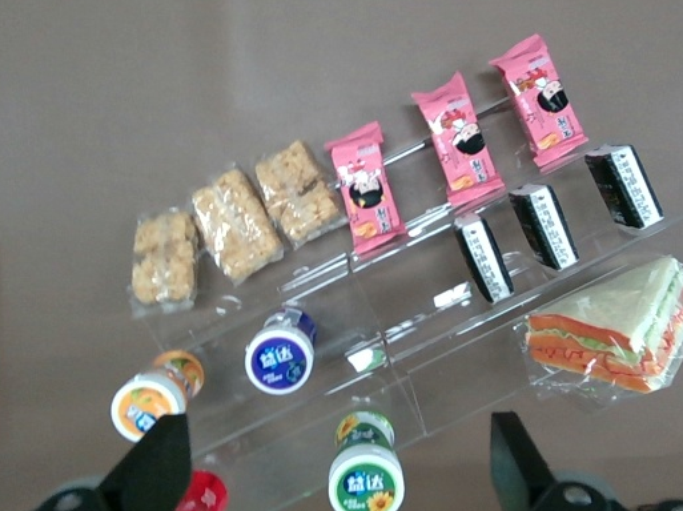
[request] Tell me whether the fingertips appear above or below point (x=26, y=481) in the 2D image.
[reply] above
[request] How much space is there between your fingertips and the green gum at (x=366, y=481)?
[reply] about 24.5 centimetres
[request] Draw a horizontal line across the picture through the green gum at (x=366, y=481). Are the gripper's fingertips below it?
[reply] no
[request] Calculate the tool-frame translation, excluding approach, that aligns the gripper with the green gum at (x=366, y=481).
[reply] right by 0.1 centimetres and down by 14.6 centimetres
